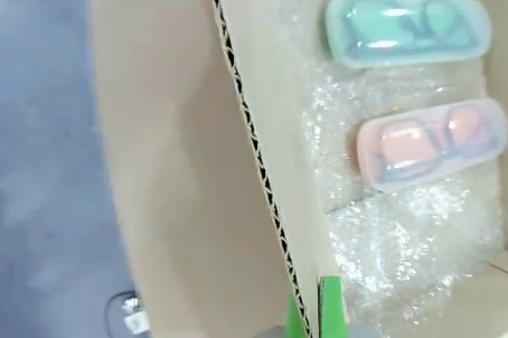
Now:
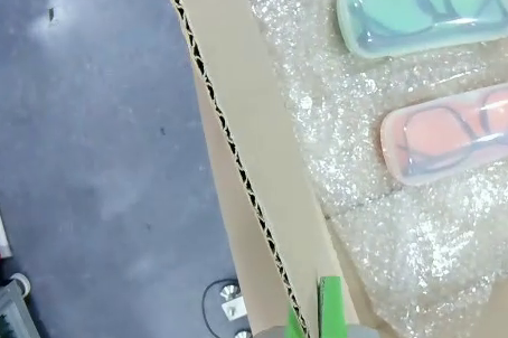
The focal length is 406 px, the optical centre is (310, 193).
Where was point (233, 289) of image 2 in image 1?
[136, 302]
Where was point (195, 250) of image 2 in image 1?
[98, 260]
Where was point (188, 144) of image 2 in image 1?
[93, 150]
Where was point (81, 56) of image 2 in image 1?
out of view
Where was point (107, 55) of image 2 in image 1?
[19, 53]
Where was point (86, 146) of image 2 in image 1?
out of view
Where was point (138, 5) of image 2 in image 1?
[53, 2]
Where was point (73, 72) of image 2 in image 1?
out of view
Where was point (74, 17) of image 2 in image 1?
out of view
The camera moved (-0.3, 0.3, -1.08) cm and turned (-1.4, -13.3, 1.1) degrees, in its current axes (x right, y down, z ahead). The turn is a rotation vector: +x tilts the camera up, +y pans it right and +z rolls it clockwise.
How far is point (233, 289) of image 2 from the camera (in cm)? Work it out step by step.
Match in image 1: (136, 302)
Lens distortion: too large to triangulate
Estimated depth ~ 128.9 cm
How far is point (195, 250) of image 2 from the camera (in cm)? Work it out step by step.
Match in image 1: (98, 260)
Lens distortion: too large to triangulate
Estimated depth ~ 123.7 cm
